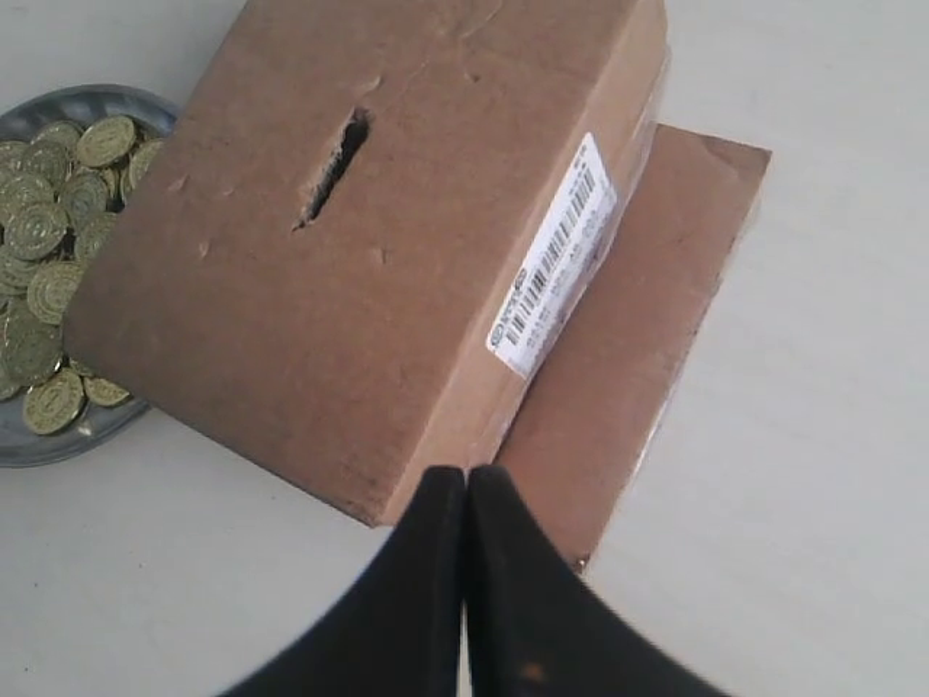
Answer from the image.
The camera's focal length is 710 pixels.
TCP to the sheet near (640, 334) along tool axis: 18.5 cm
gripper lateral delta to the sheet near (640, 334): 8.0 cm right
the white barcode label near (552, 254) separation from fingertips: 13.7 cm
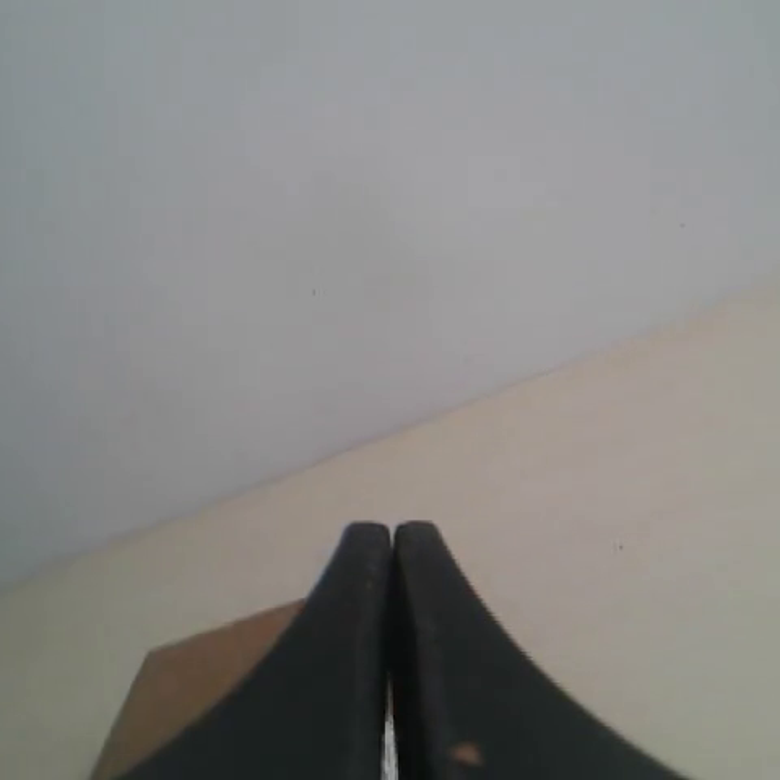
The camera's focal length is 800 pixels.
TCP to the box near (197, 684) along tool axis: 22.1 cm
gripper lateral delta to the box near (197, 684): 9.2 cm left
